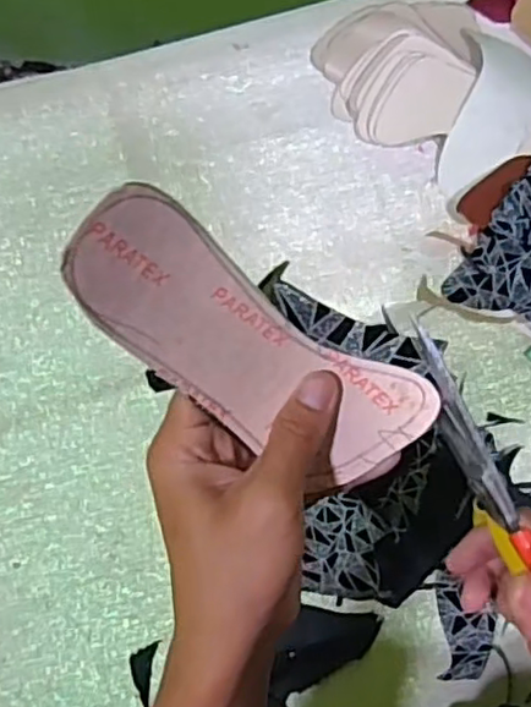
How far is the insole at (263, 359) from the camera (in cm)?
30.5
